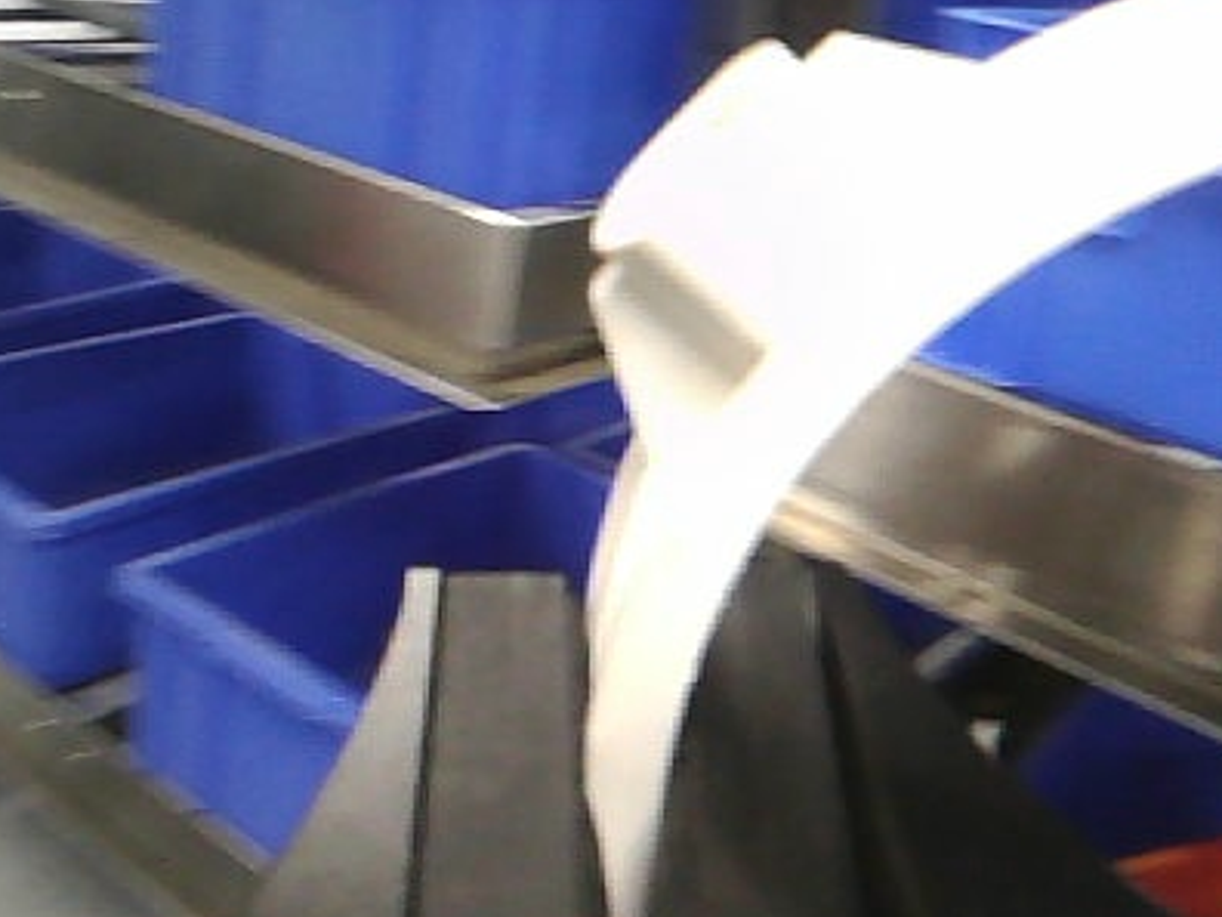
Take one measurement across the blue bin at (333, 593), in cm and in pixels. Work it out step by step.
Real size ≈ 40.6 cm
Edges: (143, 761), (496, 452)
Apparent size = sqrt((496 - 143)^2 + (761 - 452)^2) = 469 px
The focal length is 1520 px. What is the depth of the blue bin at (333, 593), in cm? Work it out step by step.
Distance = focal length * real size / apparent size = 1520 * 40.6 / 469 = 131.6 cm
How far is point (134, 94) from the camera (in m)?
0.964
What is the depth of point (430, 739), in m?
0.093
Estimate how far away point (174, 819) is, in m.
1.252
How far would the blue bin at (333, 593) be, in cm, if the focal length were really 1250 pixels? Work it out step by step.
Distance = focal length * real size / apparent size = 1250 * 40.6 / 469 = 108.2 cm
